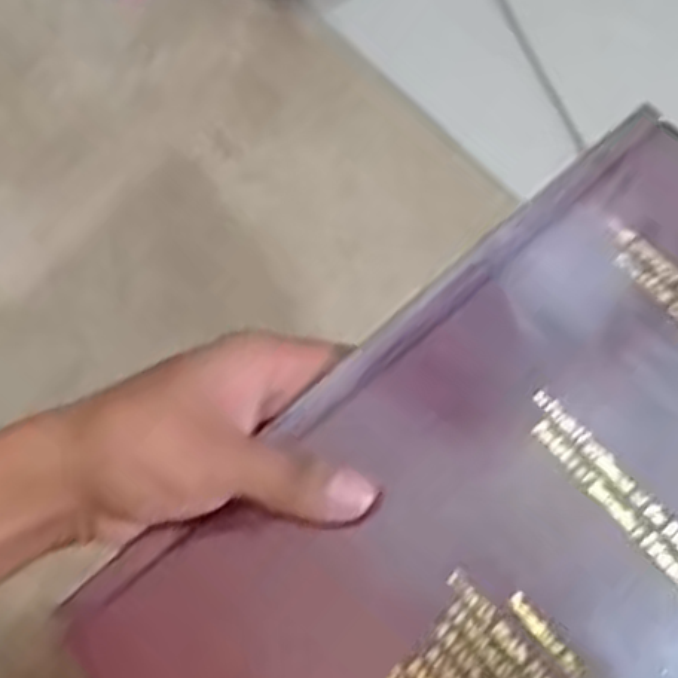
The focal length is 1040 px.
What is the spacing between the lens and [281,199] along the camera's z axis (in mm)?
711

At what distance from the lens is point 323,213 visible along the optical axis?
712mm

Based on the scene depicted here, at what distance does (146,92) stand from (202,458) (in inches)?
17.50

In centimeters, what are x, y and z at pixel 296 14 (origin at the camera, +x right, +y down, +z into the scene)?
(-3.1, -23.8, 75.9)

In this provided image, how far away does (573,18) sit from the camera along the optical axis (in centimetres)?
76.4

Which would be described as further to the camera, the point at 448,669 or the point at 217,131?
the point at 217,131

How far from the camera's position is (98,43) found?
2.399 feet

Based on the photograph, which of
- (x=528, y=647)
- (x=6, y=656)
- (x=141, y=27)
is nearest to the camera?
(x=528, y=647)

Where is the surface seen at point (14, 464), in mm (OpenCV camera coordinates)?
(-111, 43, 353)

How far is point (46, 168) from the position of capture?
705 mm

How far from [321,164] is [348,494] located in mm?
414

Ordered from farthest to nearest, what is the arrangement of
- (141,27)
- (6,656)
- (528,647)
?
(141,27), (6,656), (528,647)

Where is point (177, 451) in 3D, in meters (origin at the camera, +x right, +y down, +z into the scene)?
(-0.054, 0.037, 0.345)

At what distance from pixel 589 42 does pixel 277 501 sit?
534 mm

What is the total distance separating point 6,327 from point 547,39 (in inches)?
17.15

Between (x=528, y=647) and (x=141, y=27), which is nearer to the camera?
(x=528, y=647)

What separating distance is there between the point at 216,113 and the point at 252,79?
3.8 centimetres

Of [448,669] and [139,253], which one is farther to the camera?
[139,253]

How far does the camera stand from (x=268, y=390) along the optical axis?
14.64 inches

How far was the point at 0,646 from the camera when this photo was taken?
2.184 feet

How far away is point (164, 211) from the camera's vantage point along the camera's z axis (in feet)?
2.289

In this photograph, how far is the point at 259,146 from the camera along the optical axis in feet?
2.368

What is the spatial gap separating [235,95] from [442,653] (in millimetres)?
490
